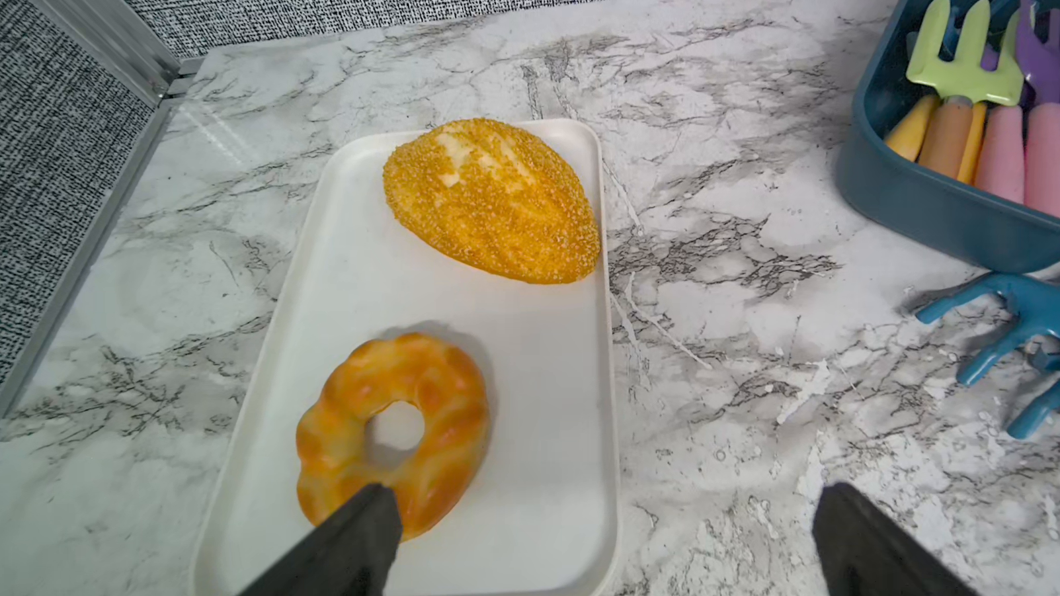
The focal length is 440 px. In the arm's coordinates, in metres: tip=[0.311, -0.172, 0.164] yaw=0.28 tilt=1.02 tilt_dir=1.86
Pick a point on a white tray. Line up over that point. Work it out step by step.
White tray: at (519, 552)
Going straight down, the gripper lands at: (607, 526)
Offset right in the picture: about -0.045 m
Offset up in the picture: about -0.010 m
Picture right, in the arm's axes = (cos(yaw), sin(yaw)) = (cos(0.28), sin(0.28)) = (0.961, 0.276)
Picture up, in the arm's axes = (-sin(yaw), cos(yaw)) = (-0.276, 0.961)
Move = offset right * picture right + offset up * picture up = -0.045 * (0.961, 0.276) + (-0.010) * (-0.276, 0.961) = (-0.040, -0.022) m
Goal = tip + move = (0.311, -0.172) + (-0.040, -0.022) = (0.271, -0.194) m
Distance to move = sqrt((-0.040)^2 + (-0.022)^2) = 0.046 m
Lined up before moving (within 0.02 m)? 0.046 >= 0.02, so no
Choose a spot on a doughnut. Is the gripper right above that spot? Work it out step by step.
Doughnut: at (413, 370)
Going straight down, the gripper lands at: (607, 526)
Offset right in the picture: about -0.108 m
Offset up in the picture: about 0.071 m
Picture right, in the arm's axes = (cos(yaw), sin(yaw)) = (cos(0.28), sin(0.28)) = (0.961, 0.276)
Picture up, in the arm's axes = (-sin(yaw), cos(yaw)) = (-0.276, 0.961)
Move = offset right * picture right + offset up * picture up = -0.108 * (0.961, 0.276) + 0.071 * (-0.276, 0.961) = (-0.123, 0.038) m
Goal = tip + move = (0.311, -0.172) + (-0.123, 0.038) = (0.188, -0.134) m
Distance to move = sqrt((-0.123)^2 + 0.038^2) = 0.129 m
Lined up (within 0.02 m)? 0.129 >= 0.02, so no
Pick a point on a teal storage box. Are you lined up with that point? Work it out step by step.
Teal storage box: at (929, 207)
Going straight down, the gripper lands at: (607, 526)
Offset right in the picture: about 0.195 m
Offset up in the picture: about 0.151 m
Picture right, in the arm's axes = (cos(yaw), sin(yaw)) = (cos(0.28), sin(0.28)) = (0.961, 0.276)
Picture up, in the arm's axes = (-sin(yaw), cos(yaw)) = (-0.276, 0.961)
Move = offset right * picture right + offset up * picture up = 0.195 * (0.961, 0.276) + 0.151 * (-0.276, 0.961) = (0.146, 0.199) m
Goal = tip + move = (0.311, -0.172) + (0.146, 0.199) = (0.457, 0.027) m
Distance to move = sqrt(0.146^2 + 0.199^2) = 0.247 m
Lined up (within 0.02 m)? 0.247 >= 0.02, so no
